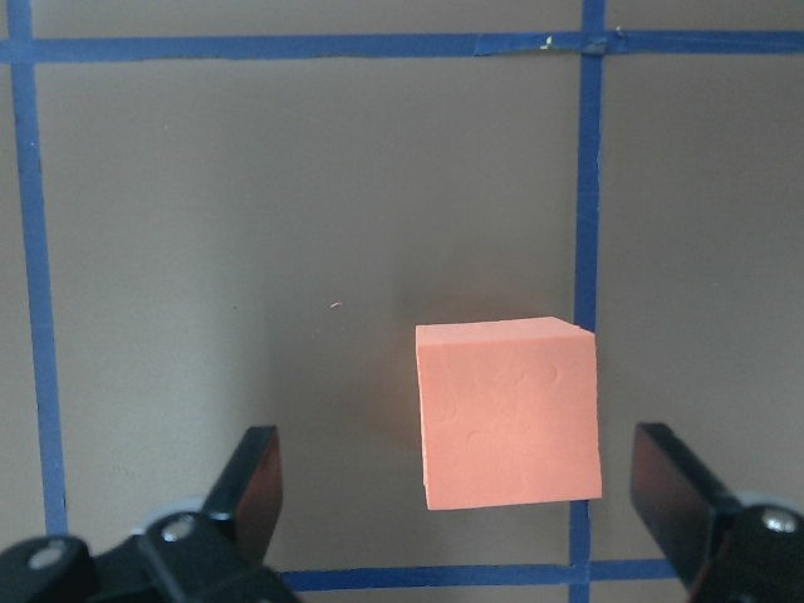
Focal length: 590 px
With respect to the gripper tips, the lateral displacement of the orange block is 2cm to the right.
